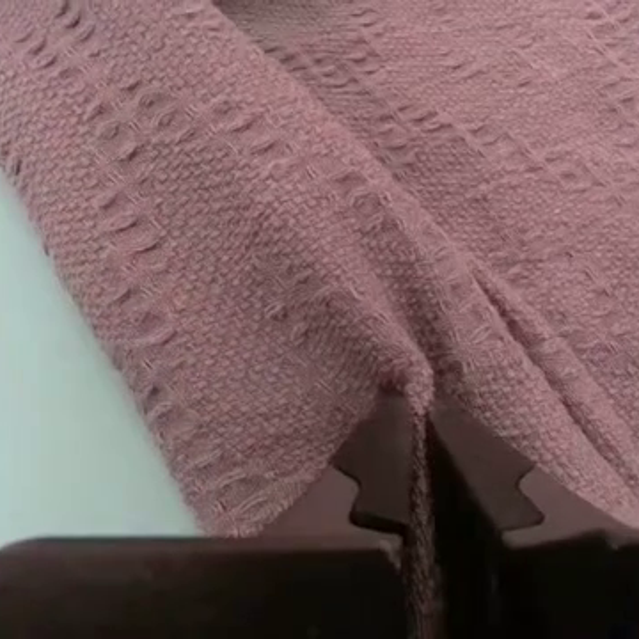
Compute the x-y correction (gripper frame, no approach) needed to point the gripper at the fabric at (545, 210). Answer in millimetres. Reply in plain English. To center the fabric at (545, 210) on the tool axis, the gripper moves 39 millimetres right and 31 millimetres up.
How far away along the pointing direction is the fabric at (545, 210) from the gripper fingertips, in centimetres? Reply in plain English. The fabric at (545, 210) lies ahead of the gripper tips, along the gripper axis, by 5.0 centimetres.
